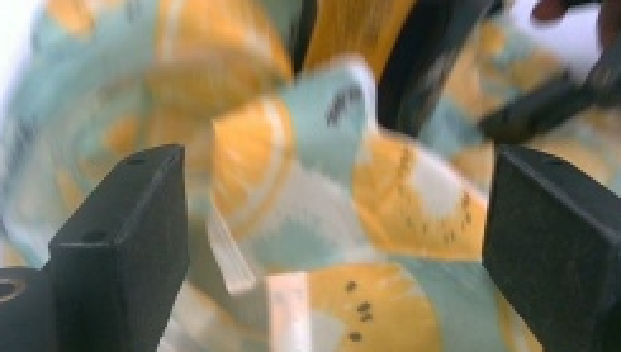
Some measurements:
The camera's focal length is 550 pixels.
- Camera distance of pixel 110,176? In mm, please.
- 95 millimeters
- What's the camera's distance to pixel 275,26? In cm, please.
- 15.8 centimeters
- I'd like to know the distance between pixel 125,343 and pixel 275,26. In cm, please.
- 10.7 centimeters
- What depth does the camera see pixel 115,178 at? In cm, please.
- 9.4 centimeters
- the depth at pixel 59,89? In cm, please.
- 14.9 centimeters
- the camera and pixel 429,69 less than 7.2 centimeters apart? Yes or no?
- No
